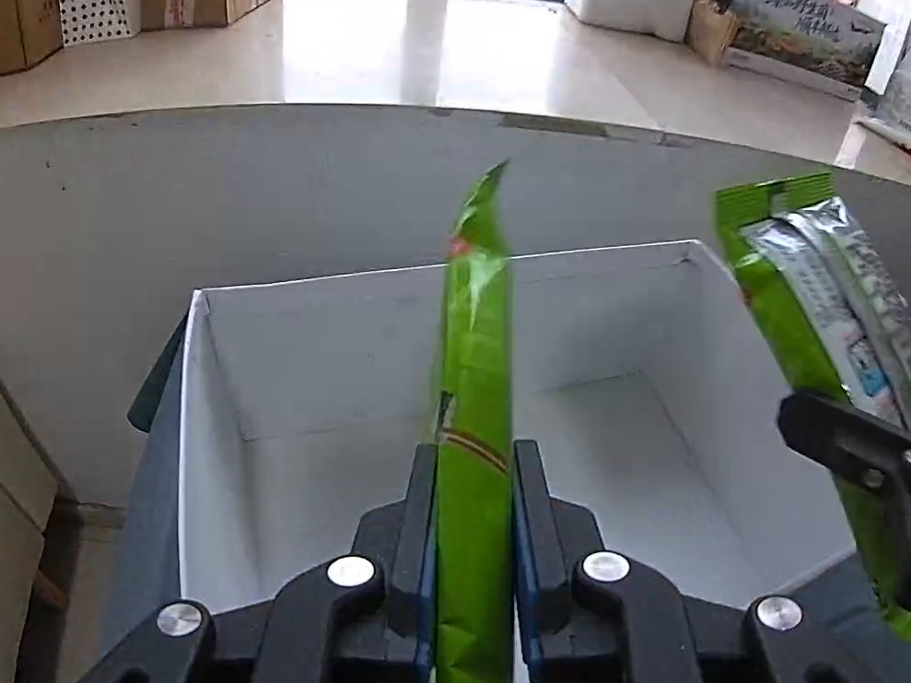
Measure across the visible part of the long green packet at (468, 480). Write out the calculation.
Physical size ≈ 1.3 cm
Endpoints: (435, 480), (509, 481)
Size in pixels = √((509 − 435)² + (481 − 480)²) = 74 px
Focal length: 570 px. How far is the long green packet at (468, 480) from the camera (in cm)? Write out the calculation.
Distance = focal length × physical size ÷ size in pixels = 570 × 1.3 ÷ 74 = 10.0 cm
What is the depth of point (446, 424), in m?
0.10
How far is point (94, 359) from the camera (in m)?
0.54
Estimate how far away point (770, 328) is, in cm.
14.5
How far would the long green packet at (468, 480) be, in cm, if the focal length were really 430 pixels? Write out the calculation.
Distance = focal length × physical size ÷ size in pixels = 430 × 1.3 ÷ 74 = 7.6 cm
